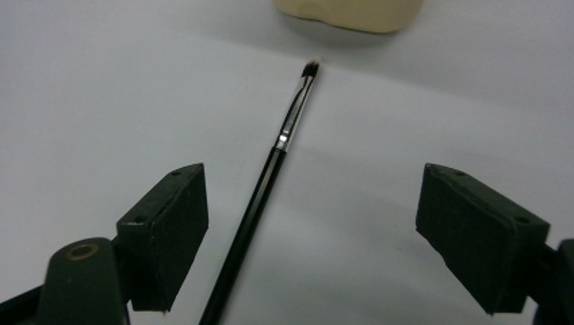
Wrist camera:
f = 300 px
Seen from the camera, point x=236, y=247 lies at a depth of 5.1 in.
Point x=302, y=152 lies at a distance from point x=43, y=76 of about 6.7 in.
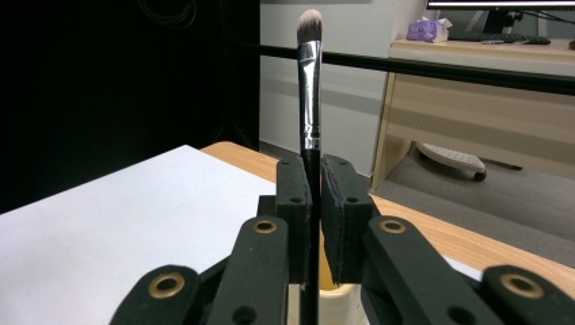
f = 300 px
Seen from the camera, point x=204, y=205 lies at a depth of 16.3 in.
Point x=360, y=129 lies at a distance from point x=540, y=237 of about 35.7 in.
